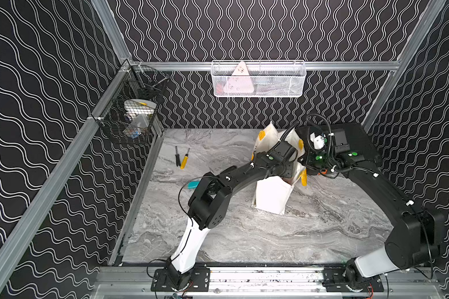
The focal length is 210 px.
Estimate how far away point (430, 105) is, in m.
0.796
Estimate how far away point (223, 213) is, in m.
0.570
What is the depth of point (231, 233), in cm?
87.0
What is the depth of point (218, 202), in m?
0.535
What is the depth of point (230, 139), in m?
1.166
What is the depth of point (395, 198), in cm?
48.2
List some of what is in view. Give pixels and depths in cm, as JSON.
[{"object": "pink triangular card", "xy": [239, 82], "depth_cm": 88.1}]
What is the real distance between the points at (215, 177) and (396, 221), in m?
0.422
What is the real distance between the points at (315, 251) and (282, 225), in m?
0.156
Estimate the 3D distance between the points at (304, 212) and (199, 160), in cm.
57.0
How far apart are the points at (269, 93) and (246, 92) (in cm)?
10.1
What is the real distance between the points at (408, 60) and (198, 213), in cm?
104.2
